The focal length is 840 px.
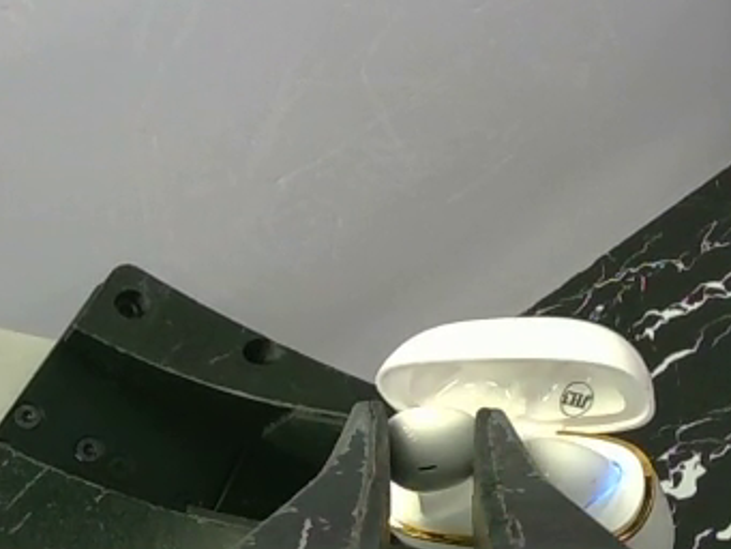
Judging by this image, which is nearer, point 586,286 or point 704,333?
point 704,333

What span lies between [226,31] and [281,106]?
0.220 feet

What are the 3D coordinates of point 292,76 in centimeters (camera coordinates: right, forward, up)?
(-5.2, 63.3, 14.5)

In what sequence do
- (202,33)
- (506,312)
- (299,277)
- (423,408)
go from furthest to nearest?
(506,312), (299,277), (202,33), (423,408)

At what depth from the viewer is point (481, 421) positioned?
0.133 metres

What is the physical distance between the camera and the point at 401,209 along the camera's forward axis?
715 millimetres

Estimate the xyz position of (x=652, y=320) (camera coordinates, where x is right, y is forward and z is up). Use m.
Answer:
(0.240, 0.683, -0.038)

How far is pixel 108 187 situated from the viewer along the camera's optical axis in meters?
0.615

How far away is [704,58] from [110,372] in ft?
2.380

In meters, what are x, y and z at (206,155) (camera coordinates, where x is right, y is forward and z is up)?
(-0.115, 0.633, 0.087)

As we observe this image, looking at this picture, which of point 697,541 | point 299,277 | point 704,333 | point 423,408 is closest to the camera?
point 423,408

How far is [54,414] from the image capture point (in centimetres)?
19.4

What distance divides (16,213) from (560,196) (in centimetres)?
45.6

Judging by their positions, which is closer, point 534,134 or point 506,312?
point 534,134

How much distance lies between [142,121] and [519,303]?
0.385 m

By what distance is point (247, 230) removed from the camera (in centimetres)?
67.1

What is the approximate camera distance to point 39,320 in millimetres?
639

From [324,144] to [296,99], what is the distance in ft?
0.139

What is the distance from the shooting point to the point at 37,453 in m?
0.189

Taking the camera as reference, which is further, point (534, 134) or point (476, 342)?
point (534, 134)

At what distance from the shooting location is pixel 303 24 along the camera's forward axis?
2.036 ft

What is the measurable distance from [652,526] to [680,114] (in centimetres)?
73.4

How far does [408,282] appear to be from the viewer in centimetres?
74.8
